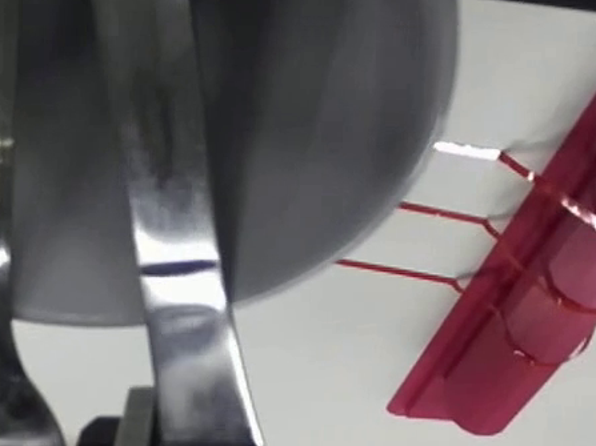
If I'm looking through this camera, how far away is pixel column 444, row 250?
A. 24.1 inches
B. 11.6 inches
B
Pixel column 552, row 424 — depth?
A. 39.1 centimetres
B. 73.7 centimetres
A
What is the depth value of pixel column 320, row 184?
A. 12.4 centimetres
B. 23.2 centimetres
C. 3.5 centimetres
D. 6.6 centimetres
A
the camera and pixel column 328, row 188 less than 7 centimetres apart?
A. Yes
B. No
B
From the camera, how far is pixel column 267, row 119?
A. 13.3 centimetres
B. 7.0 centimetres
A
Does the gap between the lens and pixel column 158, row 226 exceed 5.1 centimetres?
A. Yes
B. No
A
